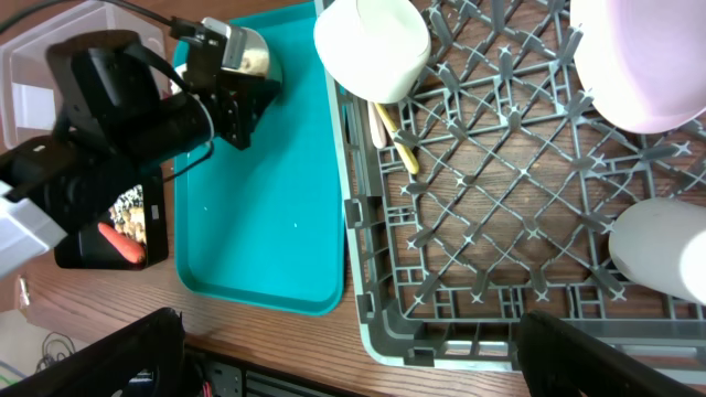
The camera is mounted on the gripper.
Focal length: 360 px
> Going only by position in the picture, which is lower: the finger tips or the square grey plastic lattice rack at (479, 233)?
the finger tips
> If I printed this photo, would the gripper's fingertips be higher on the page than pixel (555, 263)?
no
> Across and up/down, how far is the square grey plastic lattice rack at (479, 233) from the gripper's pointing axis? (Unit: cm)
14.0 right, then 12.8 down
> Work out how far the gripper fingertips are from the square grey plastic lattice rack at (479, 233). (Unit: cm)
32.9
